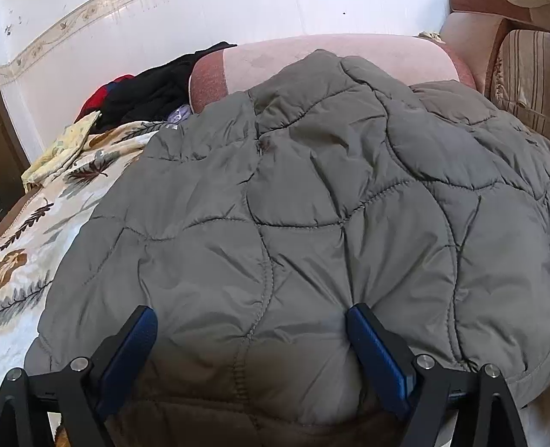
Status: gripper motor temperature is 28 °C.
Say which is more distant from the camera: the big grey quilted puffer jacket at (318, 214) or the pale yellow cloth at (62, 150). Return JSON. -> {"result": "pale yellow cloth"}
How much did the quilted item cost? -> I can't tell its price from the photo.
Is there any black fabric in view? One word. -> Yes
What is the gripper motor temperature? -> The gripper motor temperature is 28 °C.
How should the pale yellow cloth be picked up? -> Pinch a loose fold of it gently and lift slowly so it doesn't snag.
